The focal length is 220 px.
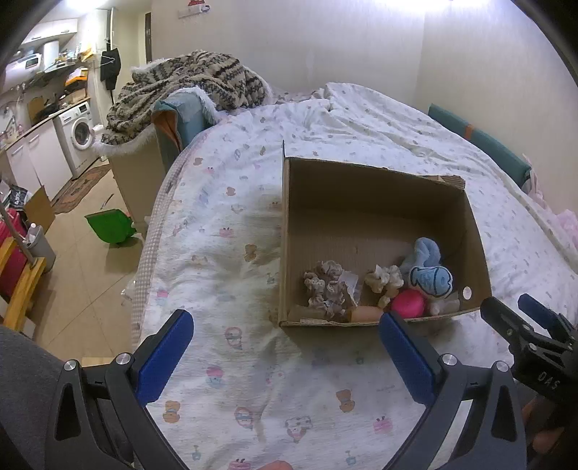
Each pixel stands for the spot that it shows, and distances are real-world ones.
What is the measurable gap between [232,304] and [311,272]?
0.110 metres

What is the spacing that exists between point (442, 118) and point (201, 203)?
158.6 cm

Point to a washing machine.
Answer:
[81,131]

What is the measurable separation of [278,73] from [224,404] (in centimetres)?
177.1

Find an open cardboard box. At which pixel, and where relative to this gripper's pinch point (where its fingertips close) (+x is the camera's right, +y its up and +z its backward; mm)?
(375, 188), offset (125, 115, -156)

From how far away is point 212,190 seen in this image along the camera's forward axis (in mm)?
404

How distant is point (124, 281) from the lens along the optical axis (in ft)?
2.721

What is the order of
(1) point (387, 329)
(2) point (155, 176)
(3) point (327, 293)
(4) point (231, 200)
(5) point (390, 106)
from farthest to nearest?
(5) point (390, 106), (2) point (155, 176), (4) point (231, 200), (3) point (327, 293), (1) point (387, 329)

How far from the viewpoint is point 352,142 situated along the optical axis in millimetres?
711

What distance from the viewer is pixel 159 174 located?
2.128ft

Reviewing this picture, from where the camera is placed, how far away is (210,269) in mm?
307

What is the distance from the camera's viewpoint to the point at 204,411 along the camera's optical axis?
0.181 metres

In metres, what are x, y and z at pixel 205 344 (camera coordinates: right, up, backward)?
(-0.095, -0.116, -0.231)

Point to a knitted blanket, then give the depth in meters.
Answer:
(187, 82), 0.475 meters

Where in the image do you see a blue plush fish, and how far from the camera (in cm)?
(432,278), 24.0 cm

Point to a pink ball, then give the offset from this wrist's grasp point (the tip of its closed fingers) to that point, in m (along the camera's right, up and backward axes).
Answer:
(408, 304), offset (0.164, -0.043, -0.128)

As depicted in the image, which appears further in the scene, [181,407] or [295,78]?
[295,78]

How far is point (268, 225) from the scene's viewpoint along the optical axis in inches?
14.65

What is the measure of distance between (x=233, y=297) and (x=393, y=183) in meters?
0.266

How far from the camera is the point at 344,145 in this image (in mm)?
693

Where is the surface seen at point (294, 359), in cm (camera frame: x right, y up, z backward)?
(0.9, -12.6, -22.6)

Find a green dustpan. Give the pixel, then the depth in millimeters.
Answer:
(108, 226), 845 millimeters

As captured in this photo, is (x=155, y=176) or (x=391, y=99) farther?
(x=391, y=99)
